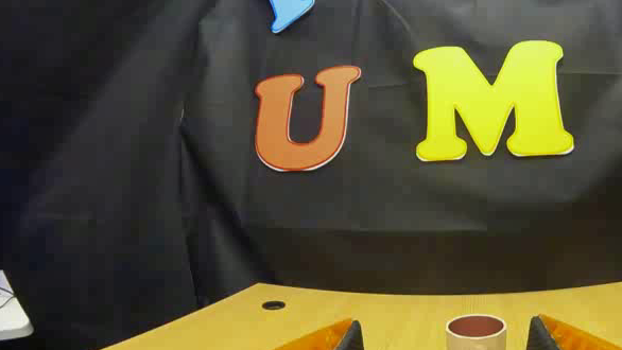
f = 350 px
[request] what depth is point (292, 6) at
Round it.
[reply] 36 inches.
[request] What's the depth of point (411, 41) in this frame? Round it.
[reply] 29 inches.
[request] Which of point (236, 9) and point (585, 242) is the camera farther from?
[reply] Point (236, 9).
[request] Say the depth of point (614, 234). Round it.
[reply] 19 inches.
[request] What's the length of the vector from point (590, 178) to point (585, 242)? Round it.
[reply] 6 inches.
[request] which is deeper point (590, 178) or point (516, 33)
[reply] Point (516, 33).
